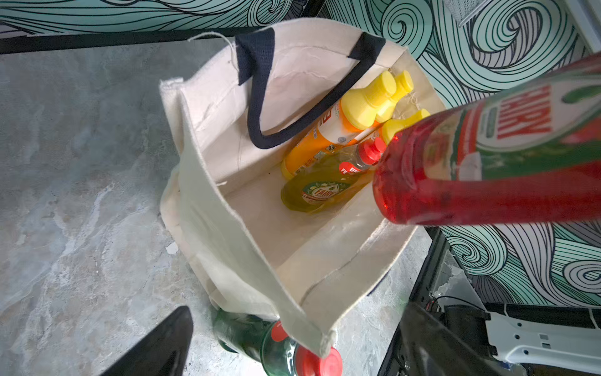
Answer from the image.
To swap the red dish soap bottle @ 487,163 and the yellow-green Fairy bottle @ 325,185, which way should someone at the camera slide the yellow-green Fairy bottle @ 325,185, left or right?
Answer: right
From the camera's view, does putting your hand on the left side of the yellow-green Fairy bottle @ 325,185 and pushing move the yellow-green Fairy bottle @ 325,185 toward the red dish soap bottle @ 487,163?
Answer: yes
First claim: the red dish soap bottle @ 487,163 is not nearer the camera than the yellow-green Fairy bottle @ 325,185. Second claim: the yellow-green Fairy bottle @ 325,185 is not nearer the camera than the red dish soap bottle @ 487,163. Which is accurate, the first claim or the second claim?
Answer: the second claim
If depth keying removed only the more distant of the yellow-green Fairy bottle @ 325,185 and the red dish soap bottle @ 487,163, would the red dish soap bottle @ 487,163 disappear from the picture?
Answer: no
